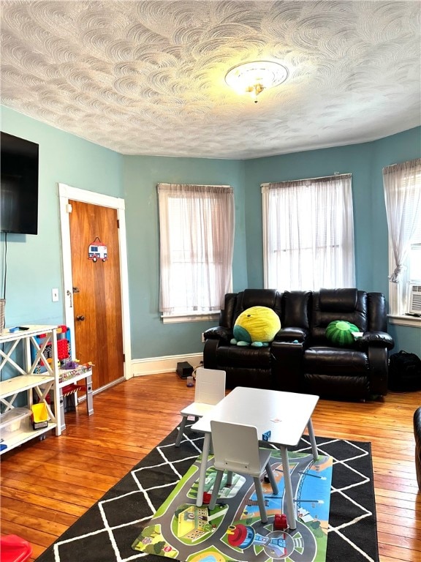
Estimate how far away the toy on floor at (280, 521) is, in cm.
184.4
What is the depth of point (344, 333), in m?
3.84
